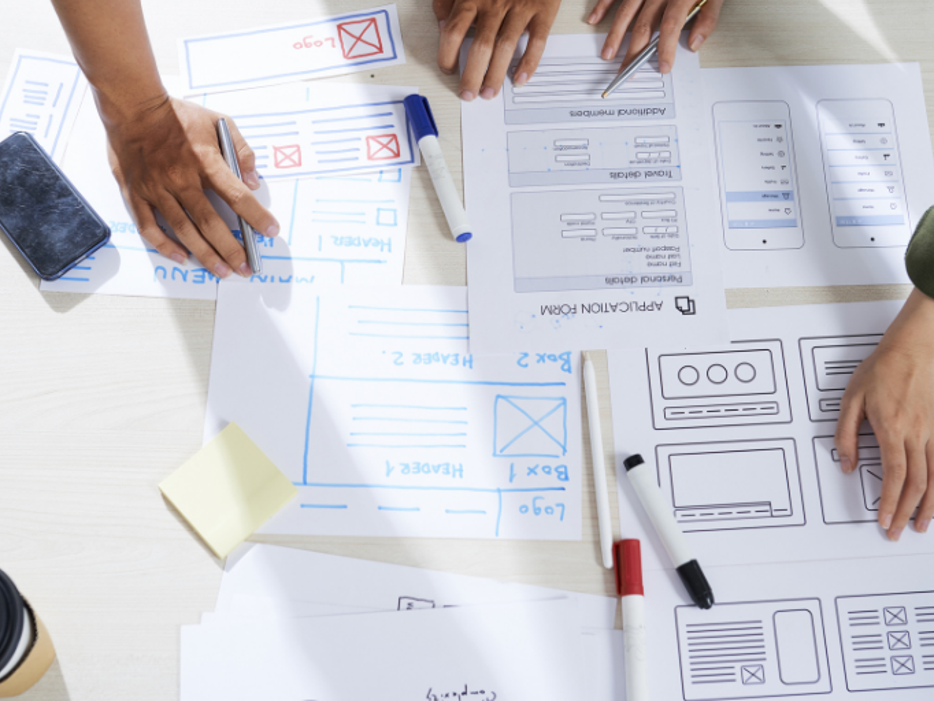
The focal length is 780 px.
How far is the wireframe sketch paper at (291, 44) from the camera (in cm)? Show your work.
Edges: (182, 69), (400, 34)
Physical size across the view ≈ 24.5 cm
Apparent size = sqrt((400 - 182)^2 + (69 - 34)^2) = 221 px
Distance from the camera = focal length * physical size / apparent size = 780 * 24.5 / 221 = 86.5 cm
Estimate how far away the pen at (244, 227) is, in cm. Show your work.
Edges: (218, 118), (256, 275)
Physical size across the view ≈ 16.4 cm
Apparent size = sqrt((256 - 218)^2 + (275 - 118)^2) = 162 px
Distance from the camera = focal length * physical size / apparent size = 780 * 16.4 / 162 = 79.0 cm
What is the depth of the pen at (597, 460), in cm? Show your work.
Edges: (586, 352), (609, 569)
Physical size across the view ≈ 20.3 cm
Apparent size = sqrt((609 - 586)^2 + (569 - 352)^2) = 218 px
Distance from the camera = focal length * physical size / apparent size = 780 * 20.3 / 218 = 72.6 cm
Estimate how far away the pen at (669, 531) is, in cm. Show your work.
Edges: (629, 455), (709, 609)
Physical size across the view ≈ 15.7 cm
Apparent size = sqrt((709 - 629)^2 + (609 - 455)^2) = 174 px
Distance from the camera = focal length * physical size / apparent size = 780 * 15.7 / 174 = 70.4 cm
